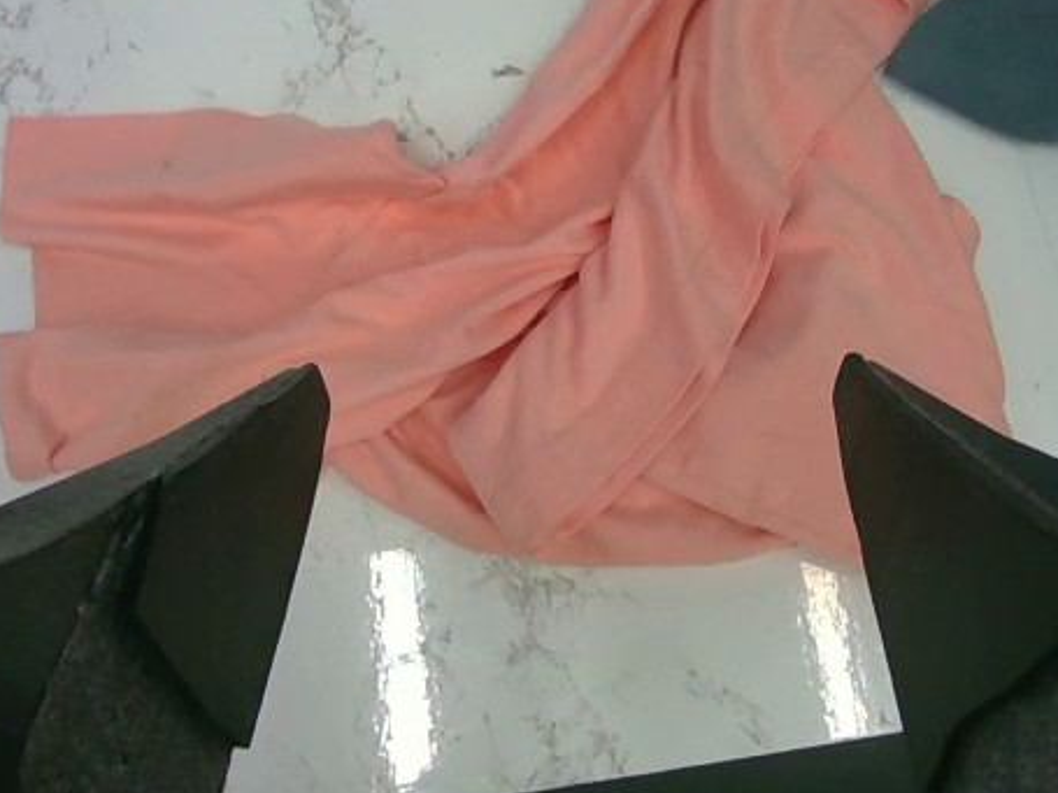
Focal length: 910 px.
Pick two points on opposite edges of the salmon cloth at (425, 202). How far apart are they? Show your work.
Actual size ≈ 41.2 cm
Edges: (4, 231), (927, 169)
Size in the image = √((927 - 4)² + (231 - 169)²) = 925 px
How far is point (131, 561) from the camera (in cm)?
8.6
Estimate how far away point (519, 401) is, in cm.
35.4
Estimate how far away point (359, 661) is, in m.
0.35
